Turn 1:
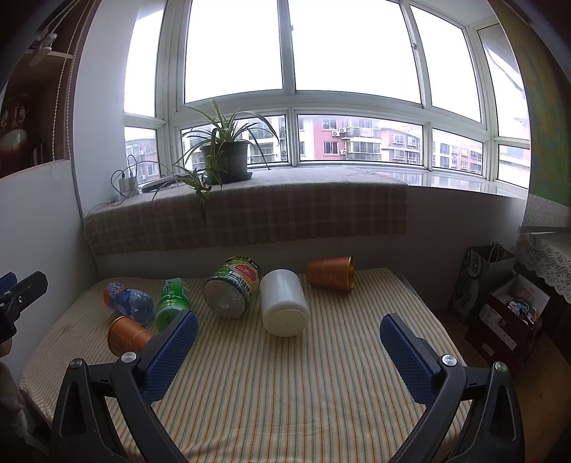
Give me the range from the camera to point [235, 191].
Estimated at 46.5 cm.
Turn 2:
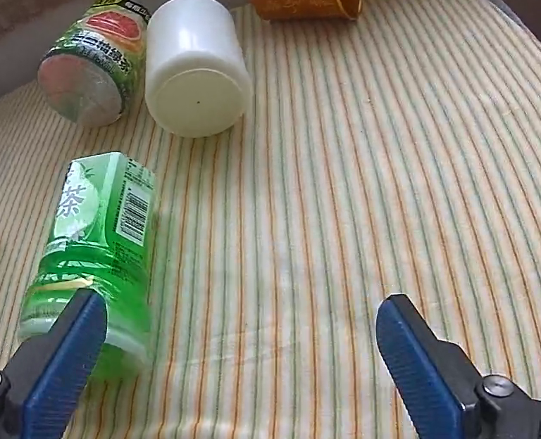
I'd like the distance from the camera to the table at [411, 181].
Estimated at 23.8 cm.
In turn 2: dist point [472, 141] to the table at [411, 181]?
It comes to 5.0 cm.
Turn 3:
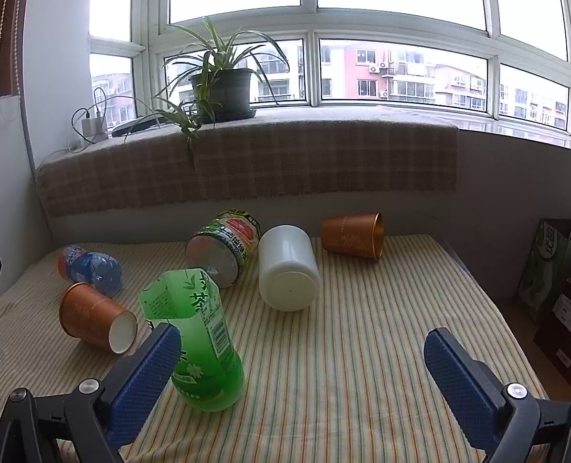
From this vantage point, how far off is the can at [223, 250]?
Depth: 36.0 cm.
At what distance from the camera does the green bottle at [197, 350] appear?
Depth: 18.9 cm.
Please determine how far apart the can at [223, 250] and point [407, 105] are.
I'd say 116.0 cm.
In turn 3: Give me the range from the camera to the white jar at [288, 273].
Approximately 31.2 cm.
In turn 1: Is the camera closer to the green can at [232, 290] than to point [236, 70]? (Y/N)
Y
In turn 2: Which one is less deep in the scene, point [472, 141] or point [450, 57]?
Point [472, 141] sits closer.
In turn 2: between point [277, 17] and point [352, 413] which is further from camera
Point [277, 17] is the more distant one.
